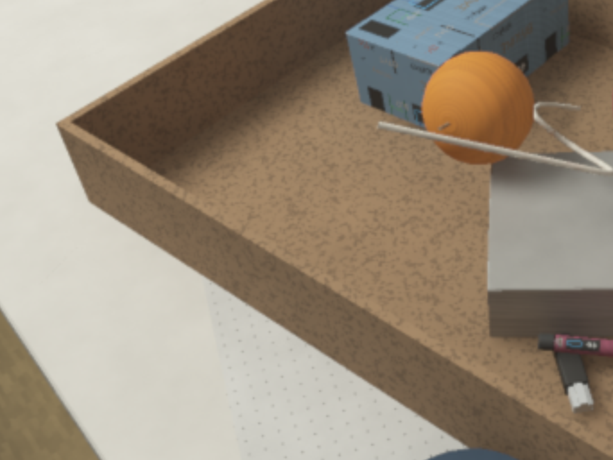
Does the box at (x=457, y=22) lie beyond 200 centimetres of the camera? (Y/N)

N

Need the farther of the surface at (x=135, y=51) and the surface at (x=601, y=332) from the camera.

surface at (x=135, y=51)

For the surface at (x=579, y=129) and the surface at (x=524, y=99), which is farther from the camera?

surface at (x=579, y=129)

